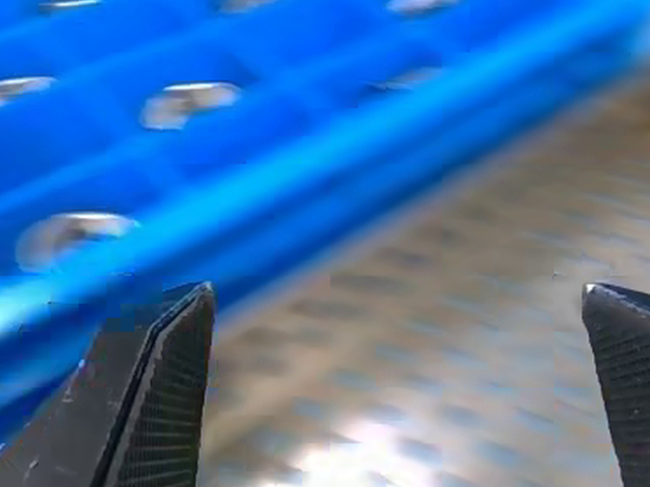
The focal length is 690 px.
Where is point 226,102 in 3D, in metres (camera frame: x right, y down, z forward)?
(-0.032, -0.045, 0.220)

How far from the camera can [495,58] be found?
0.620 ft

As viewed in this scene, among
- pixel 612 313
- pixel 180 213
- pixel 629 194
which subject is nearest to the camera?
pixel 612 313

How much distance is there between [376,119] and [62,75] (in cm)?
11.2

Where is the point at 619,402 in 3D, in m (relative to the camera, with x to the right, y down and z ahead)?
(0.040, 0.021, 0.093)

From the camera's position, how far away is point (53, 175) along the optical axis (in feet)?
0.624

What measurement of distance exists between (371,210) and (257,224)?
0.041 m

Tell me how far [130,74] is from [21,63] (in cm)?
4.6

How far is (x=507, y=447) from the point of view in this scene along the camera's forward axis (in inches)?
6.63

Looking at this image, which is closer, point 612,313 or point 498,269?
point 612,313

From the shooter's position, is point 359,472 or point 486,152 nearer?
point 359,472

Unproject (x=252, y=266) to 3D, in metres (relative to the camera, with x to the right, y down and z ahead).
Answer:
(-0.018, 0.006, 0.173)

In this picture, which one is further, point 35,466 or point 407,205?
point 407,205

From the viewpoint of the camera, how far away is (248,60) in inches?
9.34

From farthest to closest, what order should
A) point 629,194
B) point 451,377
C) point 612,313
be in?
point 629,194
point 451,377
point 612,313

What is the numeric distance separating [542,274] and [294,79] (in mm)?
98

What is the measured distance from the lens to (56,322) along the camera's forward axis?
0.139 meters

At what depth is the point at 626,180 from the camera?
229mm

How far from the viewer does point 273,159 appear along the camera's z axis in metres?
0.163

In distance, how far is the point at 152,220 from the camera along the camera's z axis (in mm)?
151

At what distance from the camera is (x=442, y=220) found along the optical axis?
0.217 meters

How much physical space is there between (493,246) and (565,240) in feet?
0.075

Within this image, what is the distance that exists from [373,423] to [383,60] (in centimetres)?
12.3
